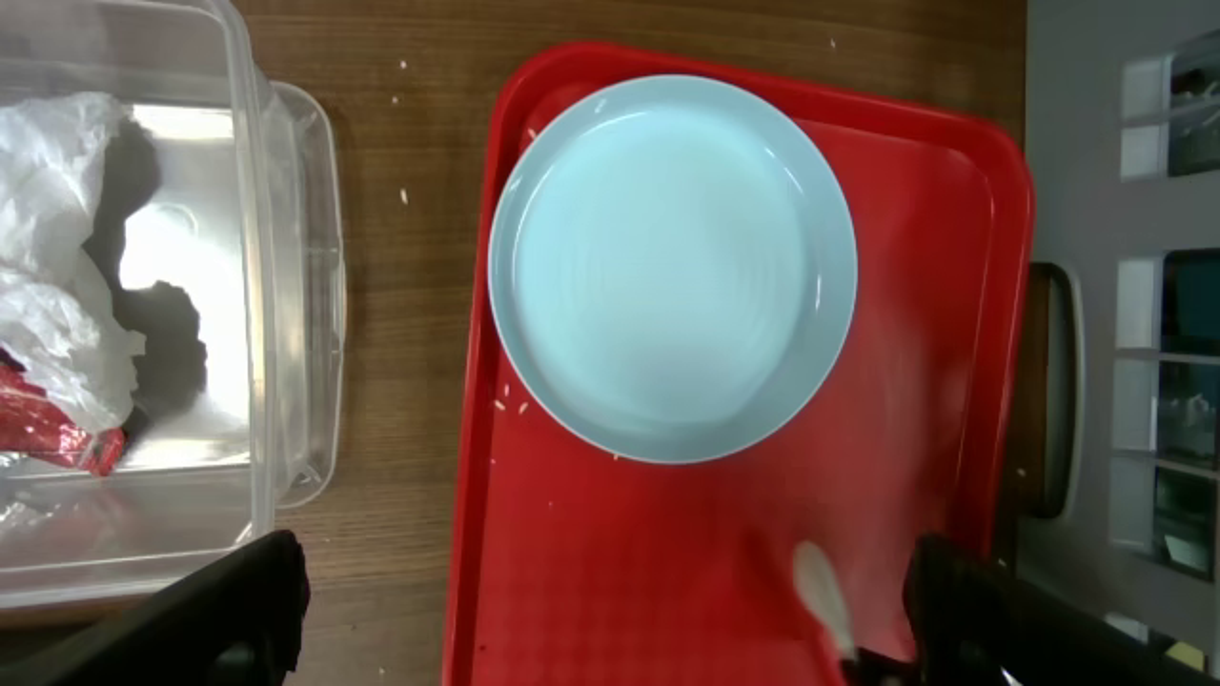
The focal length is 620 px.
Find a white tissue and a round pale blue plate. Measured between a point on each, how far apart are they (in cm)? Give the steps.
White tissue: pixel (65, 340), depth ≈ 22.4 cm
Round pale blue plate: pixel (671, 265), depth ≈ 31.6 cm
Difference across the image ≈ 23.4 cm
Depth difference = 31.6 - 22.4 = 9.2 cm
Straight-line distance = √(difference across the image² + depth difference²) = √(23.4² + 9.2²) = 25.1 cm
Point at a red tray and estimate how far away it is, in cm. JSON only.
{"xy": [616, 551], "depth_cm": 32.3}
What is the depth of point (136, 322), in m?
0.270
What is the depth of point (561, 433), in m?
0.313
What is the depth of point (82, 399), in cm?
23.2
